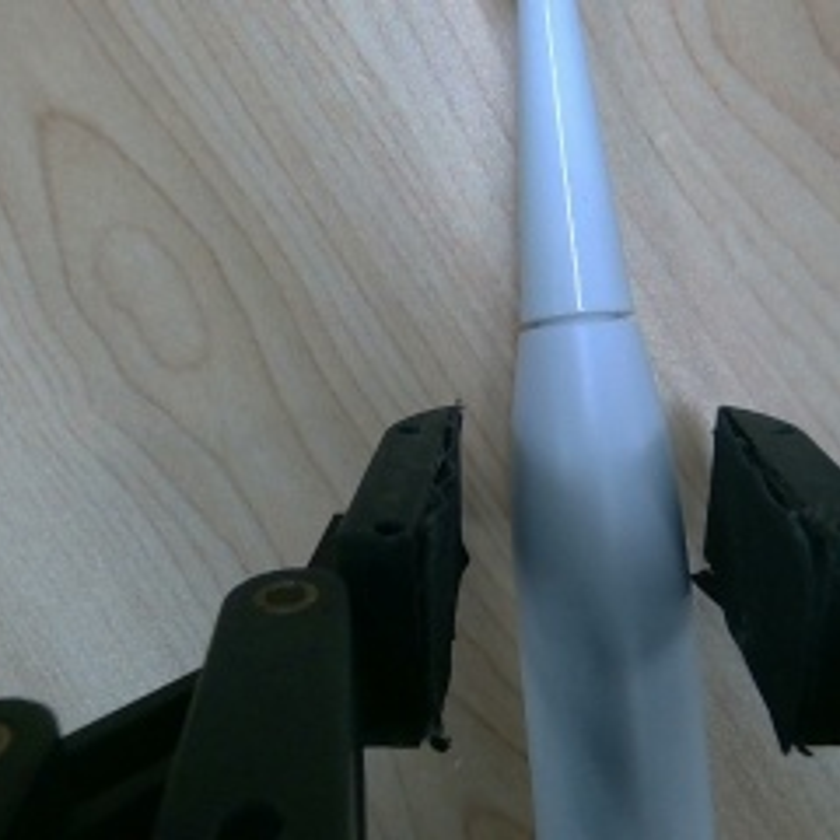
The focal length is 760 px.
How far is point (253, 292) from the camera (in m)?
0.117
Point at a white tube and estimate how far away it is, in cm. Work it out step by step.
Pixel: (621, 775)
Edges: (515, 428), (661, 415)
Span in pixels = √((661 - 515)² + (428 - 415)²) = 147 px
Physical span ≈ 1.7 cm
Depth = focal length · physical span / span in pixels = 760 · 1.7 / 147 = 8.8 cm
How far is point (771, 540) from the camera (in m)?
0.078
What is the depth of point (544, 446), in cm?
8.8
